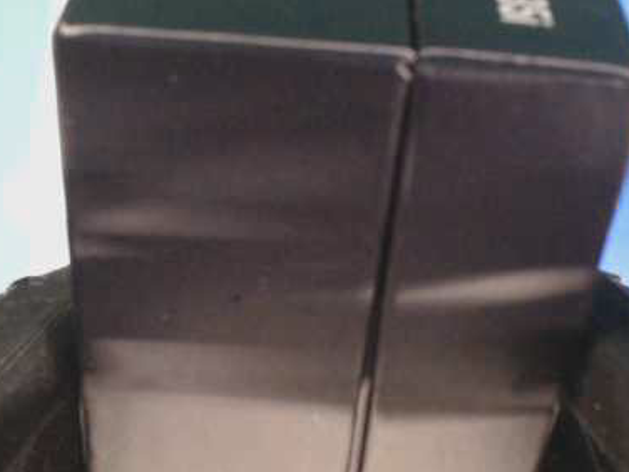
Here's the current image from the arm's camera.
Query: How far is the spot at <352, 193> from me, looking through this camera in inches?
Result: 4.0
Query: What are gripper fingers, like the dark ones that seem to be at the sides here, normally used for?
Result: They are normally used for grasping and holding objects.
Query: Can you measure the spot at <352, 193> to pixel <219, 223> in inches?
Result: 0.5
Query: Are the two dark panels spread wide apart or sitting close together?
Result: Close together, with a narrow gap
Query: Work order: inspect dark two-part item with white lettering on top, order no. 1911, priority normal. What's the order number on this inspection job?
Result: The order number is 1911.
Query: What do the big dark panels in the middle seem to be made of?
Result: Something hard, smooth and slightly shiny
